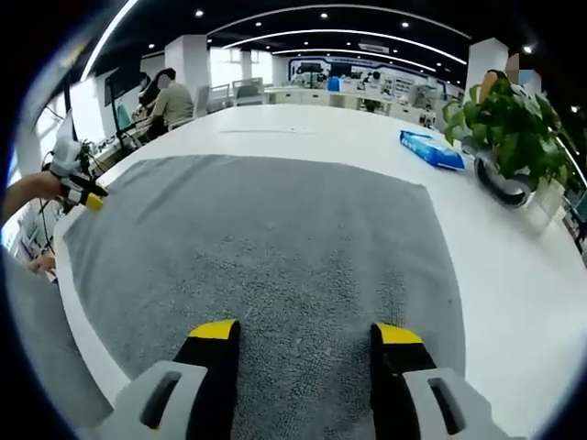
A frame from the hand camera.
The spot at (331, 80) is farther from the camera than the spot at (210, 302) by 85.8 in.
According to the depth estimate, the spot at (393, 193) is 9.1 in from the camera.
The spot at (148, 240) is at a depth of 6.7 in.
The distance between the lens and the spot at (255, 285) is 5.4 in.
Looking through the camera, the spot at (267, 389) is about 3.3 in away.
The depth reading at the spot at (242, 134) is 17.4 in.
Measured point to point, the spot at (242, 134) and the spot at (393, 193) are 15.9 in apart.
